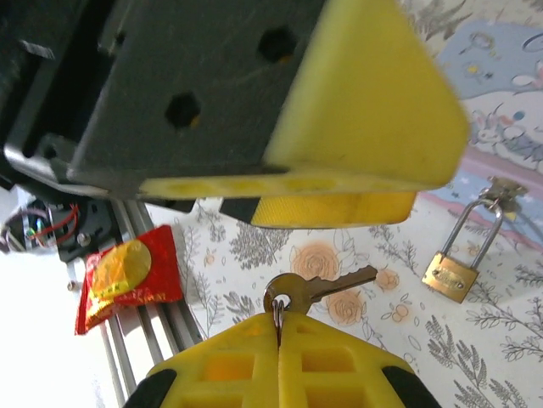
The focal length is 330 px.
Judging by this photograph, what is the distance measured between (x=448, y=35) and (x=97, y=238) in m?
0.448

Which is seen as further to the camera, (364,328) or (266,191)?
(364,328)

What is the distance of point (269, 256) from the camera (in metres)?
0.299

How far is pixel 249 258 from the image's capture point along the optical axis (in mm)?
304

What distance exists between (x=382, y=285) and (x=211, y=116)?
0.243 meters

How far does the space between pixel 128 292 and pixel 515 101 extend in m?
0.336

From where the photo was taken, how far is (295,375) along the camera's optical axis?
61 millimetres

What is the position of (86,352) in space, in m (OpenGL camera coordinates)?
(-0.173, -0.137, -0.303)

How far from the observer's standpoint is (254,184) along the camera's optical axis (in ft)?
0.169

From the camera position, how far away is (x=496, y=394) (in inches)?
8.15

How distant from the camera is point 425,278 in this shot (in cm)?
24.2

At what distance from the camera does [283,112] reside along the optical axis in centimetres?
4.6

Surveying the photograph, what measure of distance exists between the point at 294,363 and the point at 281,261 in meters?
0.229

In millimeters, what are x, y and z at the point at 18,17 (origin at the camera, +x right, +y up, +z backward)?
(-56, 41, -72)

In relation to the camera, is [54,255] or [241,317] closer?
[241,317]

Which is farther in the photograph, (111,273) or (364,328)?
(111,273)

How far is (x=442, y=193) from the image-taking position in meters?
0.260

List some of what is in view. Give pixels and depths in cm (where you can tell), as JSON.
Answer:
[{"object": "padlock", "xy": [450, 276], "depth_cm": 23.1}, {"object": "pale blue tin", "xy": [501, 102], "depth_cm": 22.1}, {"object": "key", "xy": [327, 286]}]
